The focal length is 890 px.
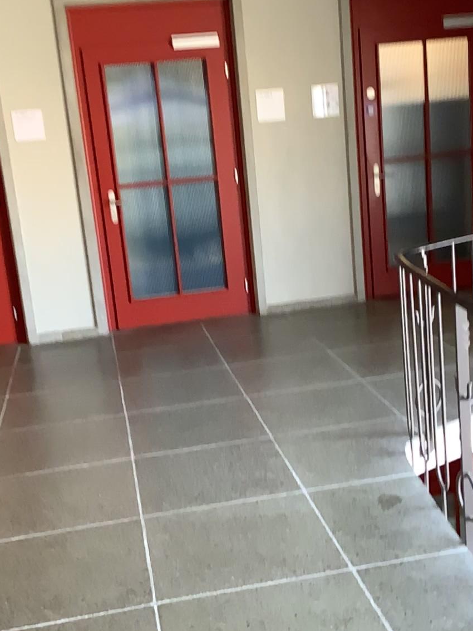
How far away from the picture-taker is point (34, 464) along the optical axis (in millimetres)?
4319

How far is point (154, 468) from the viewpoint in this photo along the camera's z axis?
4.14 m

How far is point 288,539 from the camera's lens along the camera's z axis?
3.36 metres

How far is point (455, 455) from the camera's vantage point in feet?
10.3

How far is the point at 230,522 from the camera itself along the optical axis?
11.6ft

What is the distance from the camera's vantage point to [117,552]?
11.0ft

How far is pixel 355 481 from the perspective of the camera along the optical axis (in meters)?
3.83
